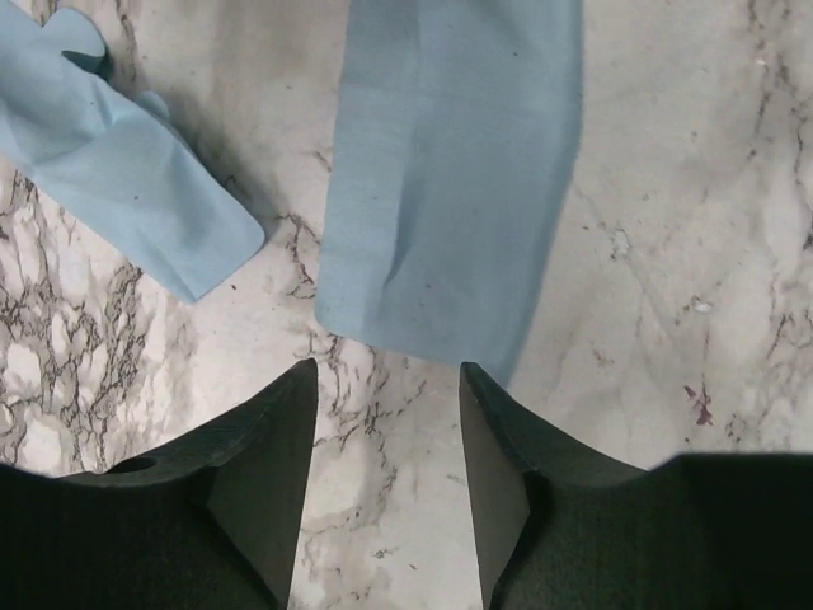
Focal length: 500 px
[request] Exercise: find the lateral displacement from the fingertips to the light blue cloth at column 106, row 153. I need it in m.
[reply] 0.099 to the left
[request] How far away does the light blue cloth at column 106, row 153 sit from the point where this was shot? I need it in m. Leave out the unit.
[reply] 0.170
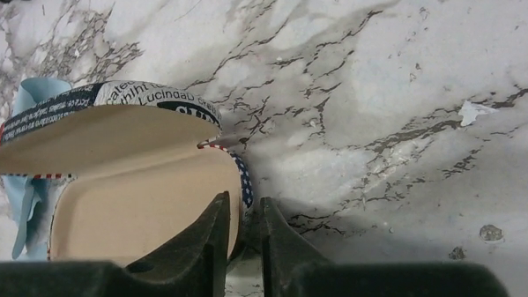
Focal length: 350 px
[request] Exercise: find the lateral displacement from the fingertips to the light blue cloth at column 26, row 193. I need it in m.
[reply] 0.182 to the left
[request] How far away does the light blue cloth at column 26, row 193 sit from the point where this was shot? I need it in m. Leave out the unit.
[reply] 0.273
